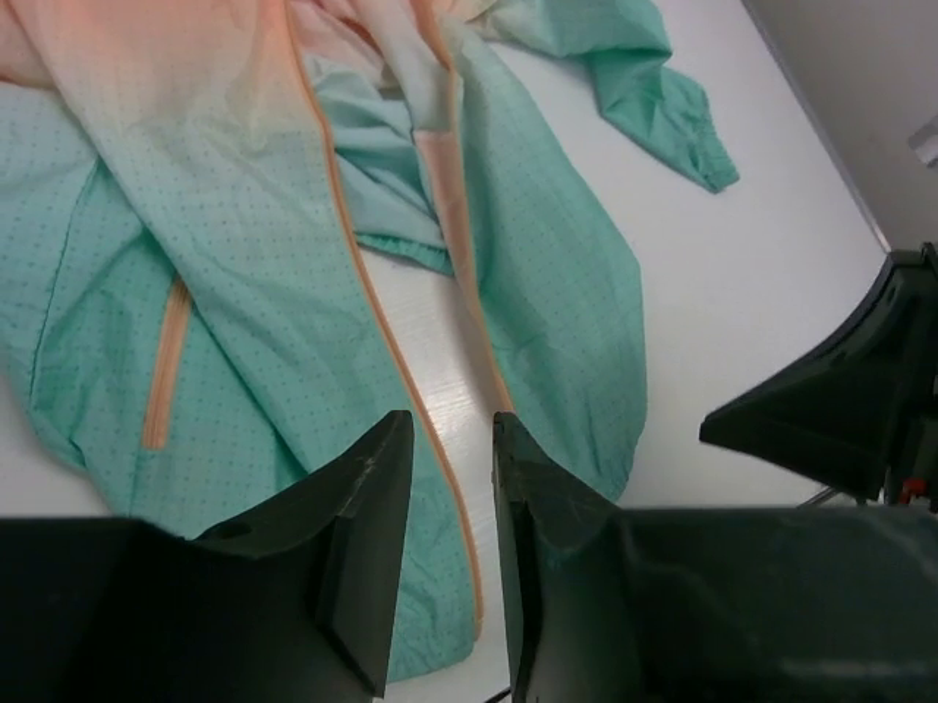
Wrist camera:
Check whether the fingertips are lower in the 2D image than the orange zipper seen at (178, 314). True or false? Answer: True
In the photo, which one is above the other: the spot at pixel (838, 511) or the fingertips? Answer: The fingertips
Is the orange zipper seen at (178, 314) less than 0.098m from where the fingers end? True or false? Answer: False
